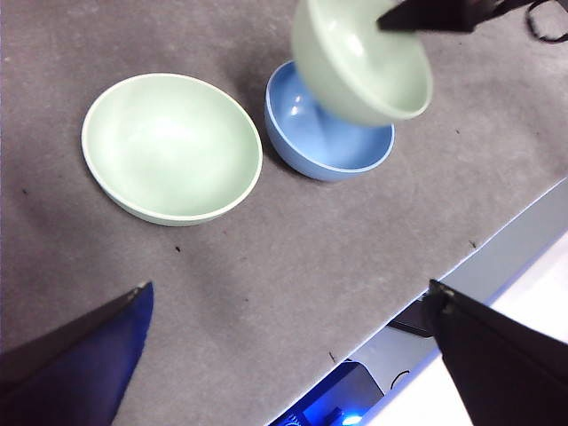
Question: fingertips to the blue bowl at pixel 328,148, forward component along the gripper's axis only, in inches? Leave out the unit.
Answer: 12.5

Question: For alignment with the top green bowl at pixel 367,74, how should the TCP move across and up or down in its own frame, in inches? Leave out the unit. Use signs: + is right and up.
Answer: (3.0, 2.4)

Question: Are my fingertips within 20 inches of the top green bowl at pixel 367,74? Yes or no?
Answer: Yes.

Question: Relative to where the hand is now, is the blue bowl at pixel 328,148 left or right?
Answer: right

